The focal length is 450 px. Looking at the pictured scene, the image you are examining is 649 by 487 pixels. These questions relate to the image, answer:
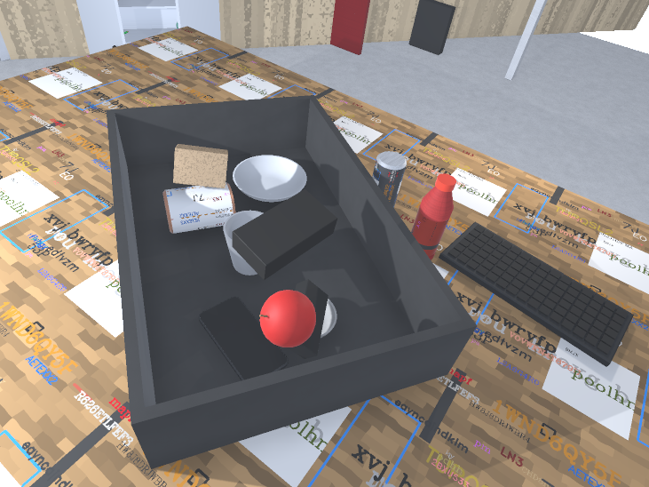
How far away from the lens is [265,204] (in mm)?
847

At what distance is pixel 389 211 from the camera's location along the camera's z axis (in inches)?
27.19

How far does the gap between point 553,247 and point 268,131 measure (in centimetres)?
61.4

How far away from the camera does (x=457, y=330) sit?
0.544m

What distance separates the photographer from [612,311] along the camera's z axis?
0.737 metres

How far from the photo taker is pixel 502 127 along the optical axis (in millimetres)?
2628

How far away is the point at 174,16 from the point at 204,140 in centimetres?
175.2

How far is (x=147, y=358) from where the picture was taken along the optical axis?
56.1cm

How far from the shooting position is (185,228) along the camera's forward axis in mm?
742

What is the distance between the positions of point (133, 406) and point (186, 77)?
0.971m

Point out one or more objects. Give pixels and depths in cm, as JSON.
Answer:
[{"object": "box", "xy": [200, 166], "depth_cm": 70.9}, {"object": "keyboard", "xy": [540, 291], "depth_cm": 74.8}, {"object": "can", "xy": [198, 207], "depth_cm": 73.0}]

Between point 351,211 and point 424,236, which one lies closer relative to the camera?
point 424,236

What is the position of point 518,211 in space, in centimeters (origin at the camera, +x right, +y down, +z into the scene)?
(40.1, -6.6, 92.6)

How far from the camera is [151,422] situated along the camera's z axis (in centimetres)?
43.2

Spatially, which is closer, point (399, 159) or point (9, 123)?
point (399, 159)

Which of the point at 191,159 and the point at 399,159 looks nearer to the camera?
the point at 191,159

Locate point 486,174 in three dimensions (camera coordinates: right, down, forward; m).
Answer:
(0.366, -0.156, 1.012)

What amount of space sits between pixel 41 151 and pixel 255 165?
42.7 centimetres
